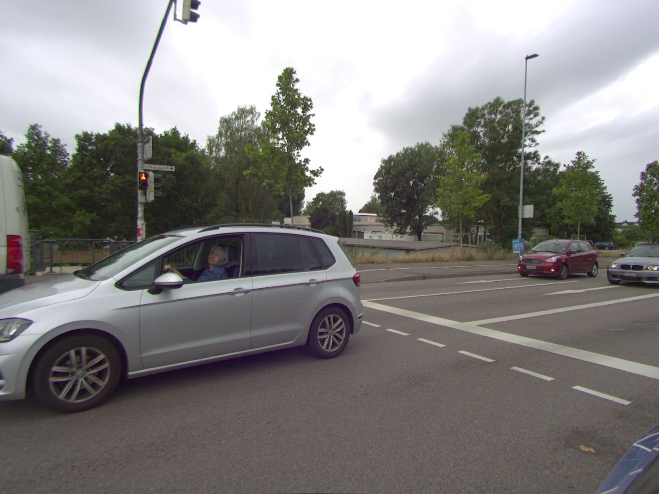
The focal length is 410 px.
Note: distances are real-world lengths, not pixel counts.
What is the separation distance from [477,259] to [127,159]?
30.8 meters

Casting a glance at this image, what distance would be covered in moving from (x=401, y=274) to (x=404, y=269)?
5.70ft

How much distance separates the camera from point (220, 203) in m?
41.7

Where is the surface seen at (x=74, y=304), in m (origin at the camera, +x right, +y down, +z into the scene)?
(-2.16, 0.47, 3.41)

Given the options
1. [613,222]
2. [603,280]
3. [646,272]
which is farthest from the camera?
[613,222]

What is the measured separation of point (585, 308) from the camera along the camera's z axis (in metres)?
8.90

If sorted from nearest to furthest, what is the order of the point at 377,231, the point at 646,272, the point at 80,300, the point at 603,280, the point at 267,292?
the point at 80,300
the point at 267,292
the point at 646,272
the point at 603,280
the point at 377,231

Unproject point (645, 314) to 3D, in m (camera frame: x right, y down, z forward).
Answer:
(6.19, 1.28, 8.21)

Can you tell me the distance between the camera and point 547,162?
48385 millimetres

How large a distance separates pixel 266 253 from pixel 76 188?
3661 cm

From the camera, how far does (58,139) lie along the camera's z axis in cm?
3624

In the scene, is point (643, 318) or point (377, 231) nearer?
point (643, 318)

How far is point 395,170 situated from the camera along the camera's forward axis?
51706 mm

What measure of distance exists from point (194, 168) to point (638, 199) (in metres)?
43.5

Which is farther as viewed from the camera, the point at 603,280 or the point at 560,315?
the point at 603,280

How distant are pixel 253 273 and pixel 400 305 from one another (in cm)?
505

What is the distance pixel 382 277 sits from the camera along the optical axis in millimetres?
14340

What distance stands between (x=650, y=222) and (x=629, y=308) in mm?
38385

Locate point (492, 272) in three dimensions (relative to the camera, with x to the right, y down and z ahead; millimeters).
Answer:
(6775, 1032, 17280)

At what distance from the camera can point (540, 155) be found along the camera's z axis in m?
45.8

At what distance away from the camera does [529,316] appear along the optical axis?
7890 mm

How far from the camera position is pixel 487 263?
21036 millimetres

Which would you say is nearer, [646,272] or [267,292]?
[267,292]
